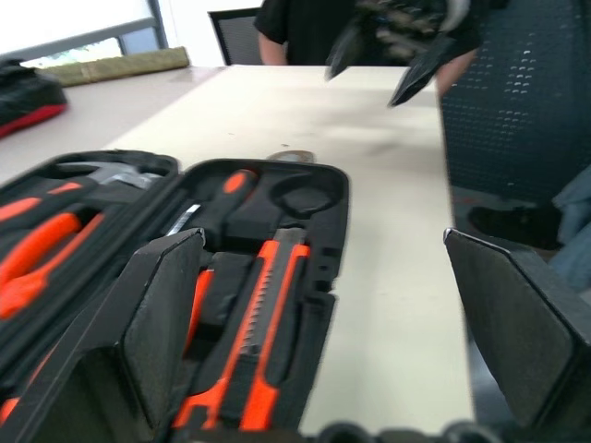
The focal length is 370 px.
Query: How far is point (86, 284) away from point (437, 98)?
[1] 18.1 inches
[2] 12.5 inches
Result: [1] 18.1 inches
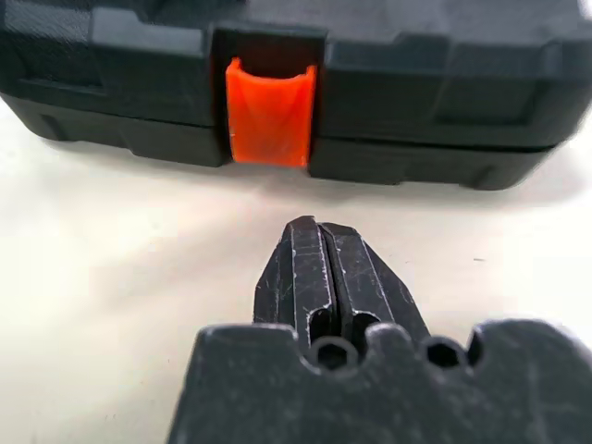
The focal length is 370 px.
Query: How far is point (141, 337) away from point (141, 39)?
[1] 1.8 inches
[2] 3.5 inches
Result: [2] 3.5 inches
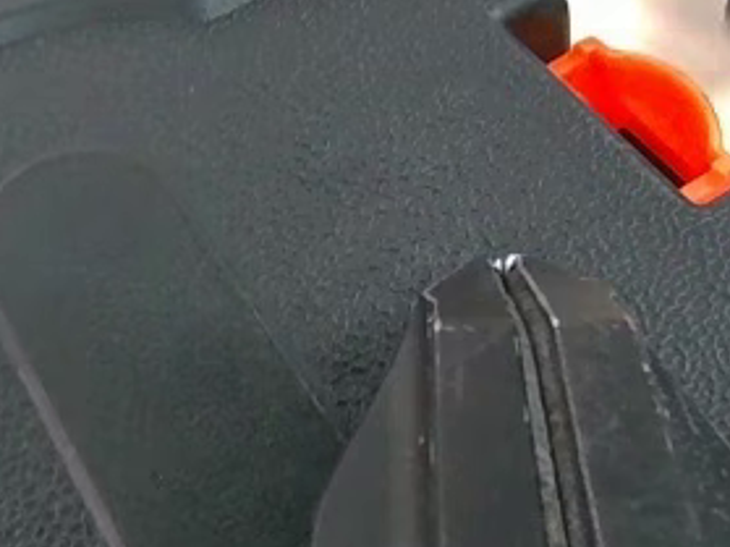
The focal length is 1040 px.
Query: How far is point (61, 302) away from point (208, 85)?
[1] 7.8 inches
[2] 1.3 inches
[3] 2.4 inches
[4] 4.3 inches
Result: [2] 1.3 inches
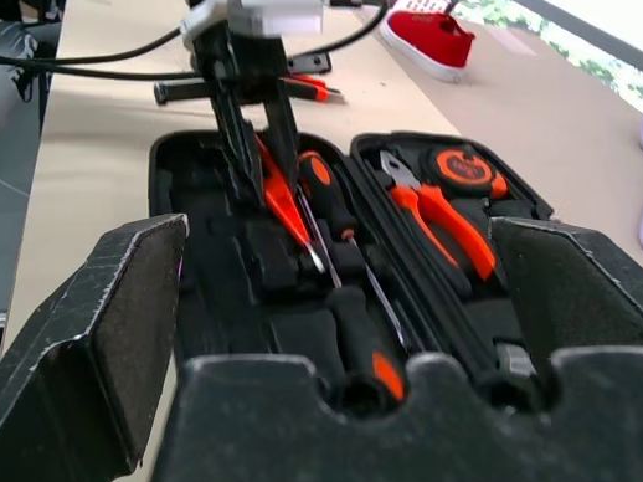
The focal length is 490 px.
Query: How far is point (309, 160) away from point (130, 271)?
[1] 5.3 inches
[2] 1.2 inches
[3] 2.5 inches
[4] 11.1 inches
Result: [4] 11.1 inches
